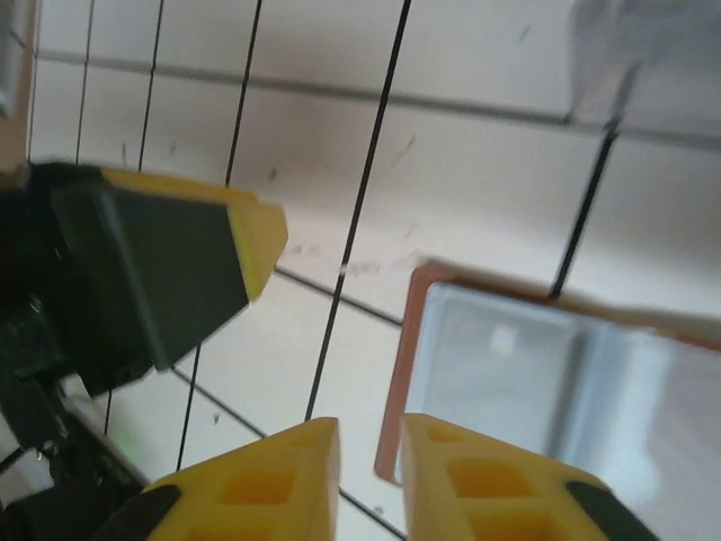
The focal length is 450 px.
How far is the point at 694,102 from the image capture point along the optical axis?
14.5 cm

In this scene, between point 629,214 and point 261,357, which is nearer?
point 629,214

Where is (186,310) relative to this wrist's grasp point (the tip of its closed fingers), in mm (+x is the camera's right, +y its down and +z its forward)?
(-58, -23, 49)

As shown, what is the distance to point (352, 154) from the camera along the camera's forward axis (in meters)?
0.223

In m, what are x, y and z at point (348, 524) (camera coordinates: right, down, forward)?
(-0.006, 0.132, 0.234)

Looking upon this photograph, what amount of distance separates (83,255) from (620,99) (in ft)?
0.598

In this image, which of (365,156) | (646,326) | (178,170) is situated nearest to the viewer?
(646,326)

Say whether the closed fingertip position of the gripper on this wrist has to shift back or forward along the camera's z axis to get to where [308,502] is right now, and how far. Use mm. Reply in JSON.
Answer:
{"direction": "back", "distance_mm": 33}

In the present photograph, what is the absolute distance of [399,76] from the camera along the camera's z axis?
0.674 feet

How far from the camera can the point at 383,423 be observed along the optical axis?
0.212 meters

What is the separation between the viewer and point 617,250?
0.160 m

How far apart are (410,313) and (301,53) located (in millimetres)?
151

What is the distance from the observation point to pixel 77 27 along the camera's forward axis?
37.3 cm

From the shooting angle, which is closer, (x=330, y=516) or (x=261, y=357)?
(x=330, y=516)

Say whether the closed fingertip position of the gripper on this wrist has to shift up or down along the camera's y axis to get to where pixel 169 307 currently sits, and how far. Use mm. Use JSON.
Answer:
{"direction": "up", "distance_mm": 24}

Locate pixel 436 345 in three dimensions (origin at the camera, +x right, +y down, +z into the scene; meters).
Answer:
(0.032, 0.030, 0.188)

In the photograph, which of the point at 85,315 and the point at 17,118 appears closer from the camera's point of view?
the point at 85,315

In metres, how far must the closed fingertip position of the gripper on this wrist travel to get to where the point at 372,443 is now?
0.140

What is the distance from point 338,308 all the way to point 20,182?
0.469 ft

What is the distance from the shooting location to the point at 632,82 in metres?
0.154

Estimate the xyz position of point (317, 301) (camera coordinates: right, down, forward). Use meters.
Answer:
(-0.023, 0.014, 0.239)

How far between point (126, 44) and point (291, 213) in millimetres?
214

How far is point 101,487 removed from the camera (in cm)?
34.3

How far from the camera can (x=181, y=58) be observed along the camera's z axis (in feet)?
0.970

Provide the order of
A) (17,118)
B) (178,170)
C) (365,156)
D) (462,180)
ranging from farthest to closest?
(17,118) > (178,170) > (365,156) > (462,180)

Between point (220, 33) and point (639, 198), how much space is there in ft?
0.825

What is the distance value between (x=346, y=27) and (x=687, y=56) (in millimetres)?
147
